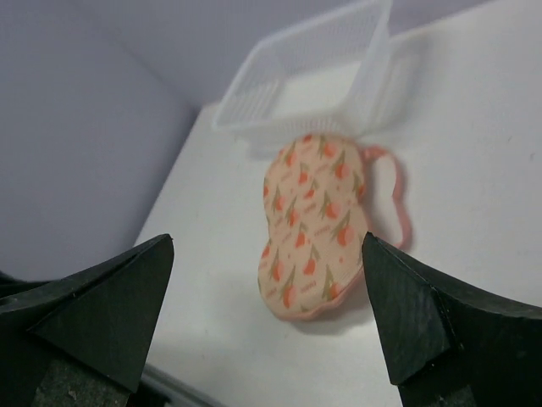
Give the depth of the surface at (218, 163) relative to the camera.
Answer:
31.5 inches.
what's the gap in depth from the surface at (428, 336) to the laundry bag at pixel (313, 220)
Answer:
14.8 inches.
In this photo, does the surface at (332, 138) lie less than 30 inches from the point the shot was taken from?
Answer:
Yep.
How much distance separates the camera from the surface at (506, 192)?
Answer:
14.9 inches.
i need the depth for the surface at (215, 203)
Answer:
28.4 inches.
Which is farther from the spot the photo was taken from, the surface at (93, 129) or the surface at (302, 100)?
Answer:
The surface at (93, 129).
